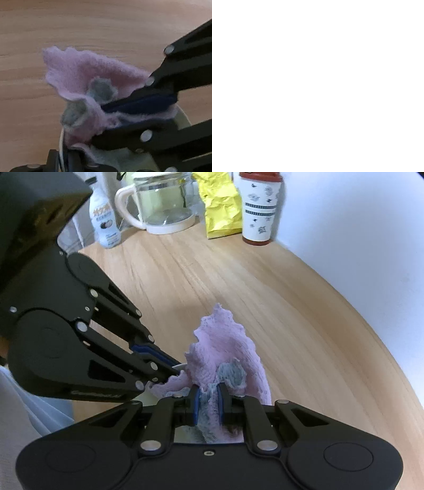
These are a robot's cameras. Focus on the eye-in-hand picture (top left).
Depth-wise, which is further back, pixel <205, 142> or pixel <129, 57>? pixel <129, 57>
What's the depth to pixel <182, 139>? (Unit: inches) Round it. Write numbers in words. four inches
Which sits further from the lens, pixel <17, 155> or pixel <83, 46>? pixel <83, 46>
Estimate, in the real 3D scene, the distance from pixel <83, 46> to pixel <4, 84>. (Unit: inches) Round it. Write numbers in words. four inches
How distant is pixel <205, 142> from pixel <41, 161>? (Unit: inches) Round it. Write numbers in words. six inches
